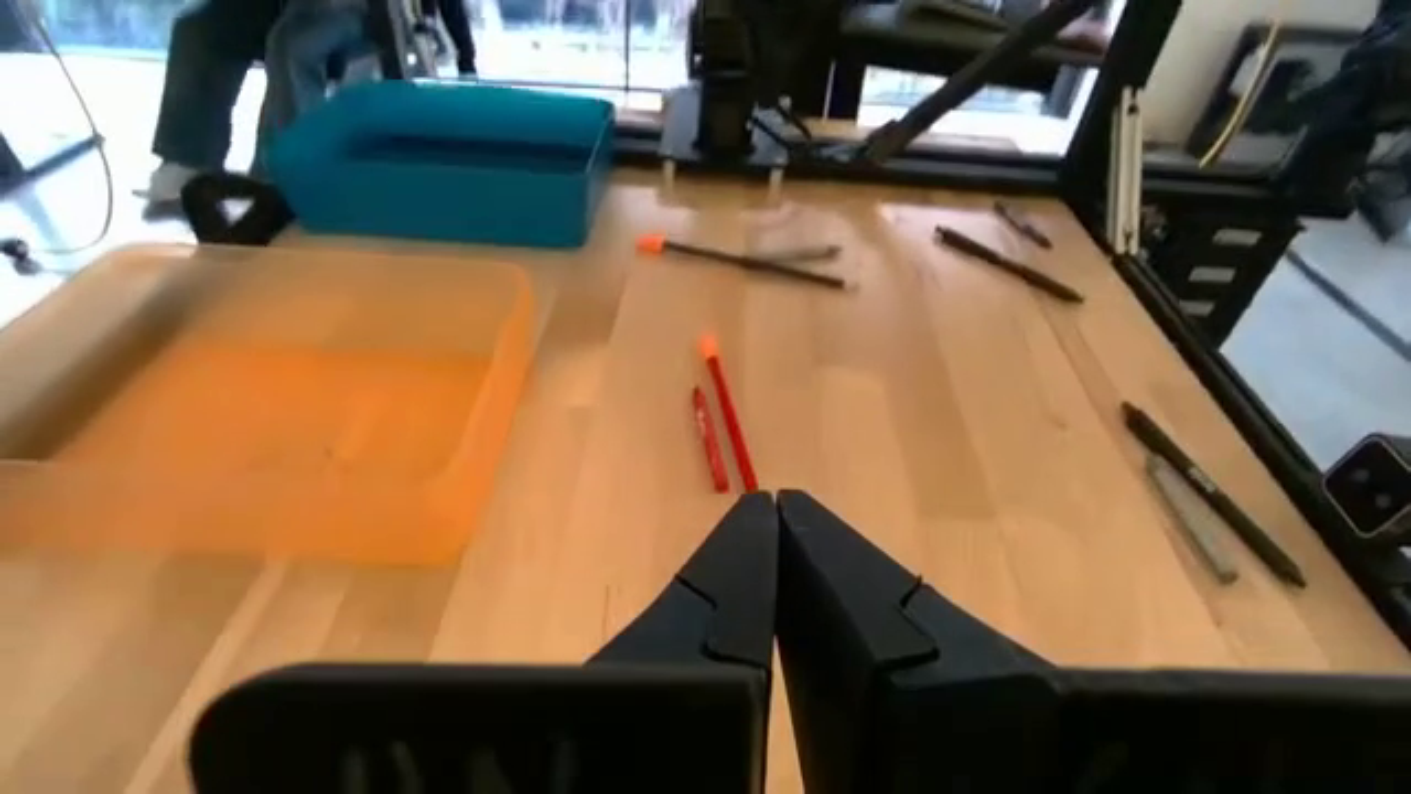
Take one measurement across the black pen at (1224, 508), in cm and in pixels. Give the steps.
True span ≈ 13.8 cm
Opposite edges: (1123, 407), (1300, 585)
Span in the image = √((1300 - 1123)² + (585 - 407)²) = 251 px
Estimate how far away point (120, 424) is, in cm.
40.8
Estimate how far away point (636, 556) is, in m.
0.363
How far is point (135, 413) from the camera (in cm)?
41.4
